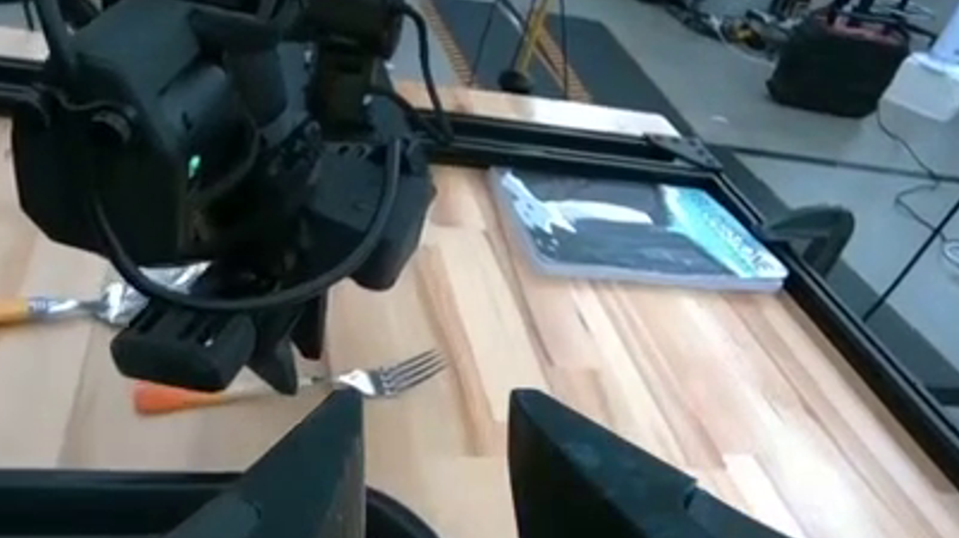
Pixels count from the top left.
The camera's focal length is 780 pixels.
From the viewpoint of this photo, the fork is 458 mm away.
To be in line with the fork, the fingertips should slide 8 mm left.
